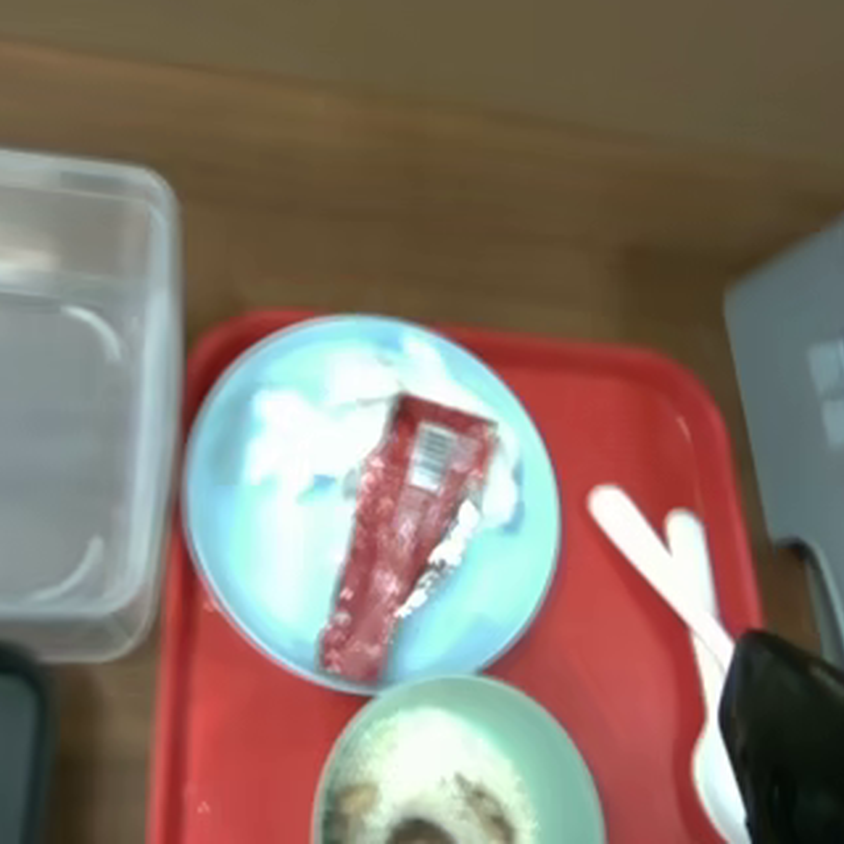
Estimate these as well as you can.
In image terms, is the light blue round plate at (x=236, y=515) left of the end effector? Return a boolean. True
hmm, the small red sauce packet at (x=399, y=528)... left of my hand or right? right
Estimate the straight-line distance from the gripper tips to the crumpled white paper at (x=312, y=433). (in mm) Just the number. 338
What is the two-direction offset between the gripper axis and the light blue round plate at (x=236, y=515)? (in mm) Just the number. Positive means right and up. -39, -169
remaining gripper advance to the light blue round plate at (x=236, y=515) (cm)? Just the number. 27
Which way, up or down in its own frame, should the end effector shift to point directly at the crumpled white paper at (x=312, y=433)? down
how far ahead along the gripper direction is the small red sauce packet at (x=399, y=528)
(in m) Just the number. 0.25
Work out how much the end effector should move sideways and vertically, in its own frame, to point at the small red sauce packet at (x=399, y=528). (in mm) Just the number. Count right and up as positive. 37, -163
